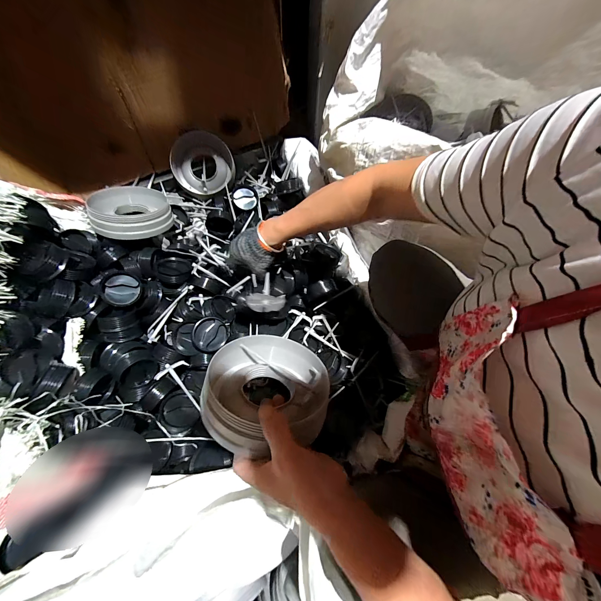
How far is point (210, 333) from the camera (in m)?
0.512
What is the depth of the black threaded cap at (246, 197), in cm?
71.8
